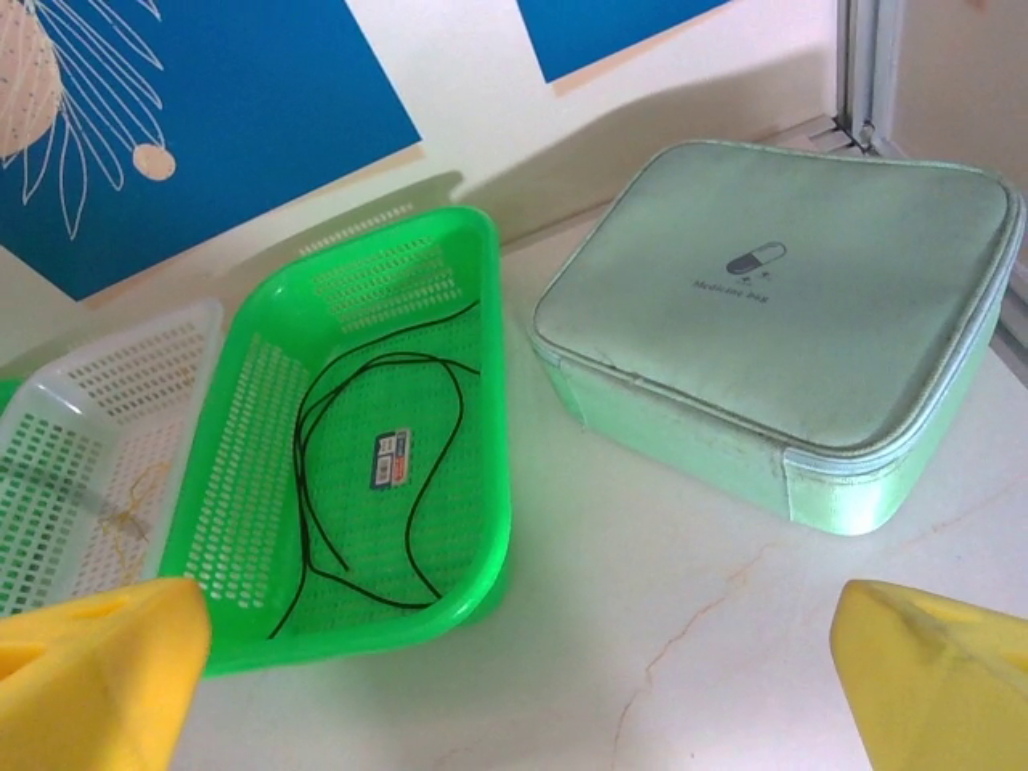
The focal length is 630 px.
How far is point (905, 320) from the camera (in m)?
0.34
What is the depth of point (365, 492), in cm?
52.8
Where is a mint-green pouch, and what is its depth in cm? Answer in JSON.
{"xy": [768, 322], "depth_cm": 37.5}
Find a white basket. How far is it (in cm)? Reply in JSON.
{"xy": [98, 429], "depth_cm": 68.8}
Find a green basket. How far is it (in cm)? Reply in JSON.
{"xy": [415, 272], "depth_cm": 59.4}
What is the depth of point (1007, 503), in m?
0.35
